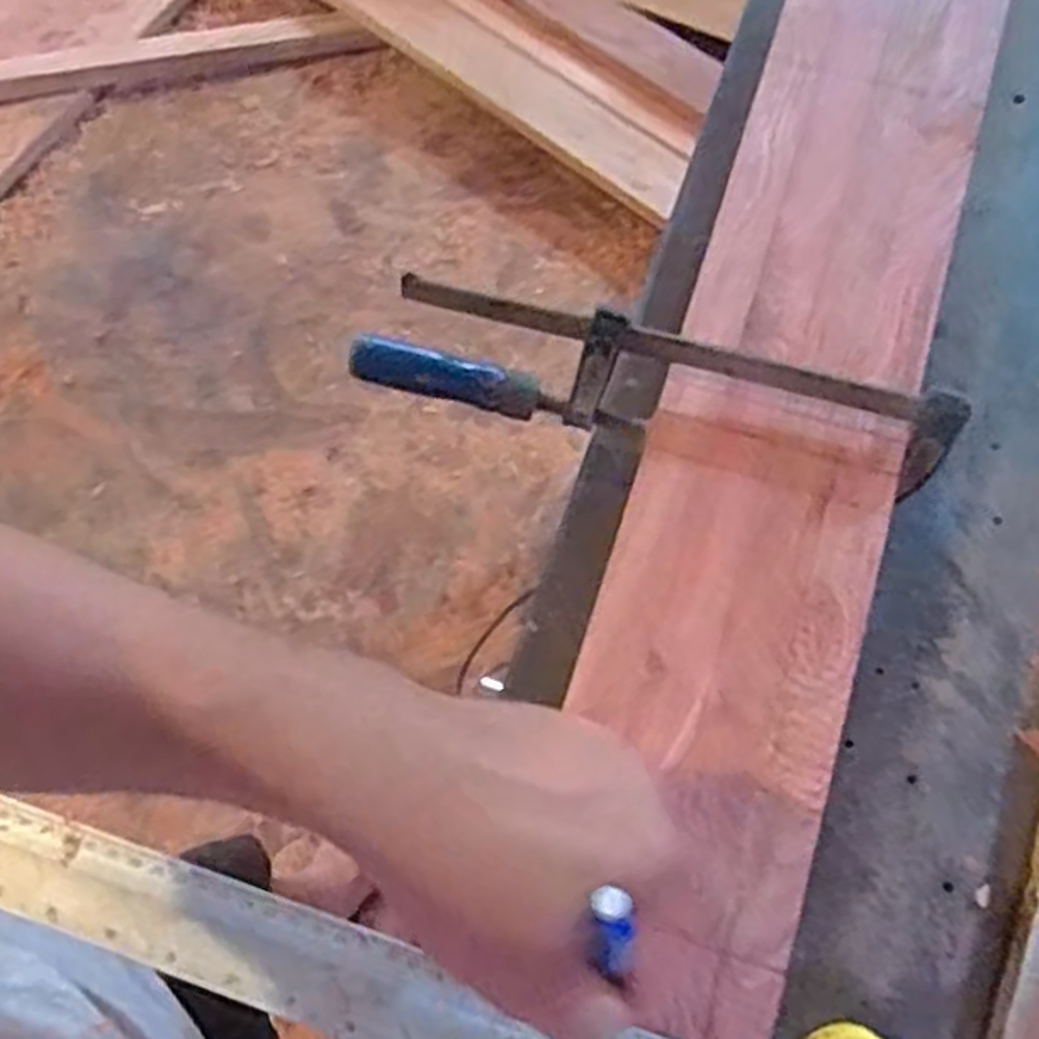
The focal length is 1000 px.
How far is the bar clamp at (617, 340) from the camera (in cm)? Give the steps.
Edges: (354, 340), (941, 465)
True span ≈ 28.3 cm
Span in the image = √((941 - 354)² + (465 - 340)²) = 600 px
Depth = focal length × true span / span in the image = 1000 × 28.3 / 600 = 47.2 cm
